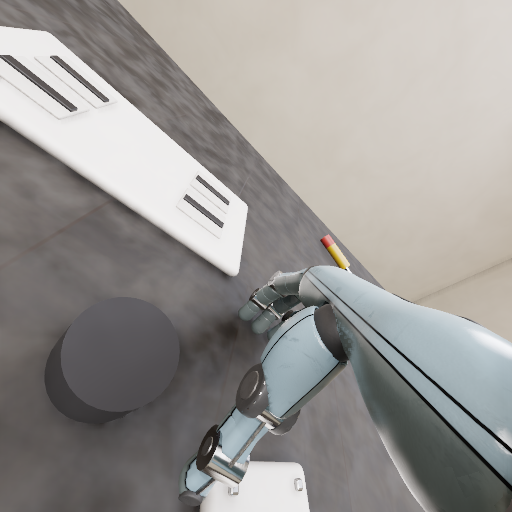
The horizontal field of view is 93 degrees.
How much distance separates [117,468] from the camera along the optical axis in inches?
4.77

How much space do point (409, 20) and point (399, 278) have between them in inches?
80.63

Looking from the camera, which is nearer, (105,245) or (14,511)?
(14,511)

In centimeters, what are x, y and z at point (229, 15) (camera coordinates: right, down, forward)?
(-17.0, -154.4, 154.9)

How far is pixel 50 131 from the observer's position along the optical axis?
189mm

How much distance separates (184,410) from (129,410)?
53 millimetres

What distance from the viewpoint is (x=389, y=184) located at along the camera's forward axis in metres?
2.005

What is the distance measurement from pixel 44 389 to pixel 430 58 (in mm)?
2296

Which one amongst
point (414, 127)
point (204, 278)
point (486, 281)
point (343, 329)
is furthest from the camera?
point (486, 281)

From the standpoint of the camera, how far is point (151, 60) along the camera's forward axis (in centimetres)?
47.4

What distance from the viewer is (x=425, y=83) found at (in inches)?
63.54

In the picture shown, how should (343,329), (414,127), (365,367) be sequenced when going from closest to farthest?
(365,367) → (343,329) → (414,127)

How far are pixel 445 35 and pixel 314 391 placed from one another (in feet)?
7.444

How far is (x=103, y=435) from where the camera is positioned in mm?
124

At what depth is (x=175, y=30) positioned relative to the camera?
5.333 feet

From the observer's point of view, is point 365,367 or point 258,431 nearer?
point 365,367

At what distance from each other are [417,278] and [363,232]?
0.821 m

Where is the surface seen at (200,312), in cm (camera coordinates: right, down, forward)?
(-4.9, 5.0, 21.4)

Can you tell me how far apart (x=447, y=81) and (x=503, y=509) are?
7.583 ft

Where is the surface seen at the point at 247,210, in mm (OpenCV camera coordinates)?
(-14, -76, 405)

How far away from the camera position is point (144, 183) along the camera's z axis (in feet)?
0.768

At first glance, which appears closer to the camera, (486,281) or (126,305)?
(126,305)

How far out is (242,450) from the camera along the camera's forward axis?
0.348ft
